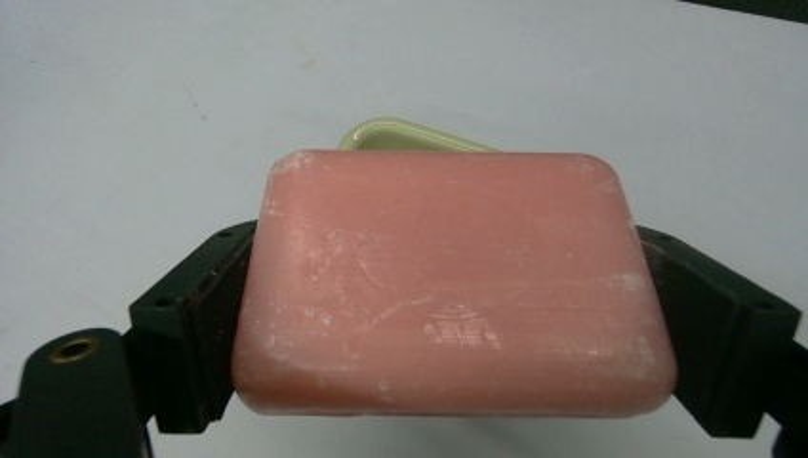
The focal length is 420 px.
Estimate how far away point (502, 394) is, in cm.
6.5
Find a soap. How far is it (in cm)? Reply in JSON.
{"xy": [450, 294], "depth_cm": 7.1}
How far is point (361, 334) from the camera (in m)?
0.067
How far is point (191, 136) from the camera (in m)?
0.241
